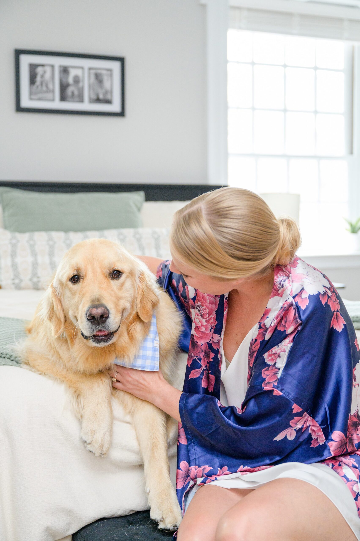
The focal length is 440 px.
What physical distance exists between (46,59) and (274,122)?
2221 mm

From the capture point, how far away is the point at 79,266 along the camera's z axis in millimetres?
1334

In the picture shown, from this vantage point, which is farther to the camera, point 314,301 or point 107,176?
point 107,176

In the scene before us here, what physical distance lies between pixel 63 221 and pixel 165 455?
1.84 m

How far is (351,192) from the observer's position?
182 inches

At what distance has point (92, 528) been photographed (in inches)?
46.7

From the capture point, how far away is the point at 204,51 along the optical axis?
3.74 metres

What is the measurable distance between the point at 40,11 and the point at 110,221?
1.79 meters

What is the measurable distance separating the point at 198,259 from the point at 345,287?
2209 mm

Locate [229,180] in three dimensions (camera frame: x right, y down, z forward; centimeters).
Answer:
(48, -88, 430)

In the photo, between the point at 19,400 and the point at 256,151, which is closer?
the point at 19,400

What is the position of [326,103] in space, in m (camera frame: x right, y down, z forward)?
(1.50, -1.70, 4.52)

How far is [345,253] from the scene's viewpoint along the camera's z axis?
168 inches

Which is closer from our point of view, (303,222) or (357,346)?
(357,346)

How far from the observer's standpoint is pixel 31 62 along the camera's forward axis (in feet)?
10.9

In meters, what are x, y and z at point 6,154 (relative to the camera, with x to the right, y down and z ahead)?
(-1.31, -0.88, 3.33)

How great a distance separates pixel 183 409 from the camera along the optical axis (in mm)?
1204

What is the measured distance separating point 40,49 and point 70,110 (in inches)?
19.4

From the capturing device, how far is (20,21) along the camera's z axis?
10.8ft

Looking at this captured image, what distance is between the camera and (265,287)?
132 centimetres

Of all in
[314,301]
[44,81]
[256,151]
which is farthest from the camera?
[256,151]

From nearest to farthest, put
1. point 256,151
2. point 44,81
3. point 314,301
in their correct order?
point 314,301 < point 44,81 < point 256,151

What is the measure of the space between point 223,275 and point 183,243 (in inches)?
5.3
